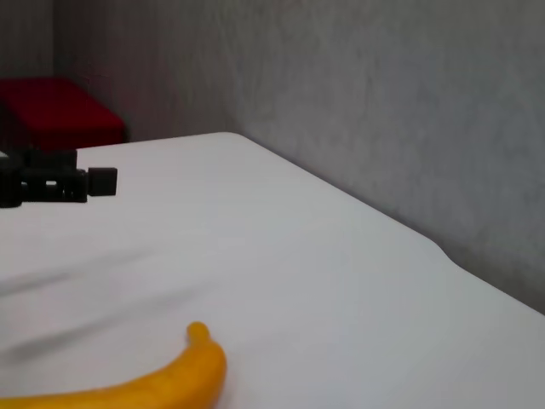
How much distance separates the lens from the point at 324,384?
0.383 meters

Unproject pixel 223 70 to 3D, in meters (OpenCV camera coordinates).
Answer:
(-0.093, -0.230, 0.879)

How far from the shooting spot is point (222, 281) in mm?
475

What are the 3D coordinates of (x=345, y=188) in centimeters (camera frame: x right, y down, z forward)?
(9.5, -2.4, 72.8)

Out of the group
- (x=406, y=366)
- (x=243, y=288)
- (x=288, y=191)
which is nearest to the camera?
(x=406, y=366)

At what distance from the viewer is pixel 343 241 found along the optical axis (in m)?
0.588

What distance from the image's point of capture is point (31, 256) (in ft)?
1.511

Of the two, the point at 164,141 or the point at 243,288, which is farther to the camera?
the point at 164,141

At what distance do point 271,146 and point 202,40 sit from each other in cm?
24.4

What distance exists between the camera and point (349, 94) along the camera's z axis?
2.263 feet

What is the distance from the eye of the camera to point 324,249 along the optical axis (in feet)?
1.848

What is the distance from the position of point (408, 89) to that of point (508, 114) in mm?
126

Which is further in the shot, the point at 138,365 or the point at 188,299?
the point at 188,299

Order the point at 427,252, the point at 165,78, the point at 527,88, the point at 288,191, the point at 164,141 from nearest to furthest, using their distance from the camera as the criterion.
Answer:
the point at 527,88 → the point at 427,252 → the point at 288,191 → the point at 164,141 → the point at 165,78

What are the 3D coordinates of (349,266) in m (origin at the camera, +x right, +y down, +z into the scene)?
(0.075, 0.064, 0.541)

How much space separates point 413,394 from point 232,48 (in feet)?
2.088

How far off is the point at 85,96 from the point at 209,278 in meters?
0.948

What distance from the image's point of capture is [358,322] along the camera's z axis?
1.502 ft

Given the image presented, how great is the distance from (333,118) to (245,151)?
0.155m

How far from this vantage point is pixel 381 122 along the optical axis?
2.169 feet

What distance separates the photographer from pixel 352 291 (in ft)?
1.639

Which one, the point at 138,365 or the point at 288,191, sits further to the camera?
the point at 288,191

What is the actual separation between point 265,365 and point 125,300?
130mm
